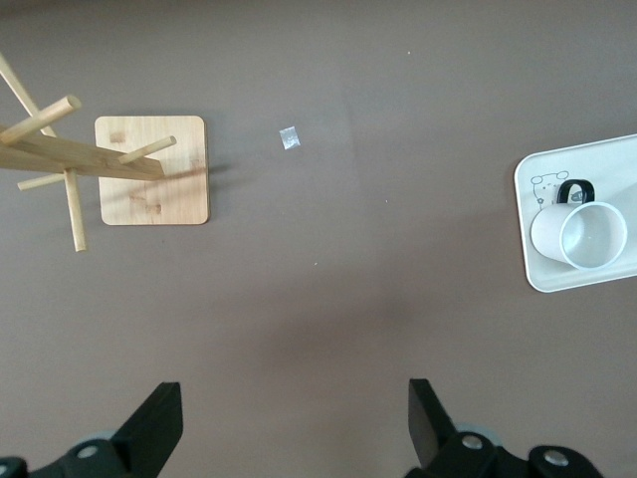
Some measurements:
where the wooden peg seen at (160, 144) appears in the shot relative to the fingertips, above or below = Above.
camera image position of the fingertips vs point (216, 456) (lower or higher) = Higher.
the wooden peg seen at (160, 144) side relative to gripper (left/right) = Left.
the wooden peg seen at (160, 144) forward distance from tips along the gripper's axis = 0.271 m.
